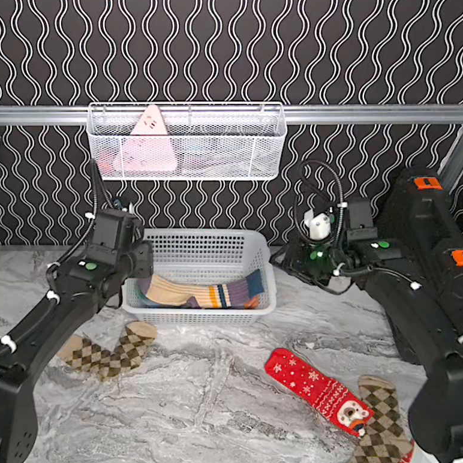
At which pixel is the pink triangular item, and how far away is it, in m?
(149, 147), 0.878 m
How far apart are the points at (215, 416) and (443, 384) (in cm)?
50.9
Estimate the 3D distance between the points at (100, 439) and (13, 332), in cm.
43.7
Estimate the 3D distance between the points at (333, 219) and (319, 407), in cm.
41.2
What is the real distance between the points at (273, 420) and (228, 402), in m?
0.099
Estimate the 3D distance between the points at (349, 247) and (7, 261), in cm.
89.2
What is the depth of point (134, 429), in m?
0.914
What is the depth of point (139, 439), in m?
0.903
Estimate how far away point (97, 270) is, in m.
0.651
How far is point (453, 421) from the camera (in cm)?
49.9
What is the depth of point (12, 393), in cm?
47.2
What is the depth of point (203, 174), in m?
0.929
